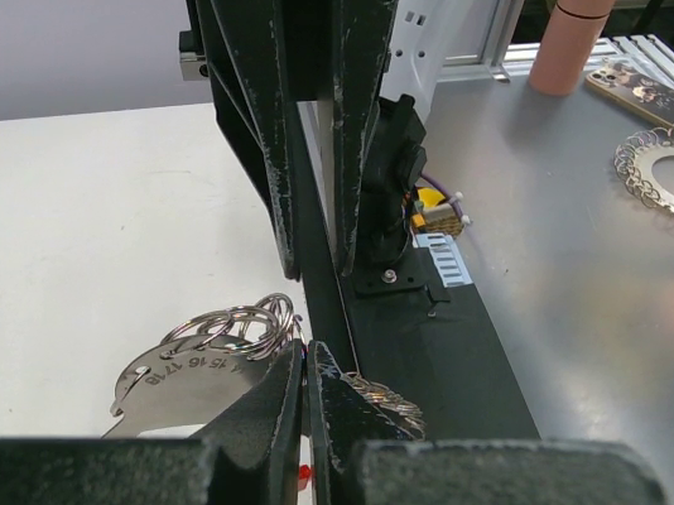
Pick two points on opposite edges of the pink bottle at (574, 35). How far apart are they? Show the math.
Actual size ≈ 6.3 cm
Opposite edges: (547, 23), (593, 44)
Size in pixels = √((593 − 547)² + (44 − 23)²) = 51 px
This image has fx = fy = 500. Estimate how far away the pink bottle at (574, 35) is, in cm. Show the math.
Distance = focal length × actual size / size in pixels = 500 × 6.3 / 51 = 61.8 cm
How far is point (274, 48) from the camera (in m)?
0.135
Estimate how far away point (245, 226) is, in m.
0.526
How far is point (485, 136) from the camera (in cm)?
62.1
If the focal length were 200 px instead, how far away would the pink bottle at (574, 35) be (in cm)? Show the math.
Distance = focal length × actual size / size in pixels = 200 × 6.3 / 51 = 24.7 cm
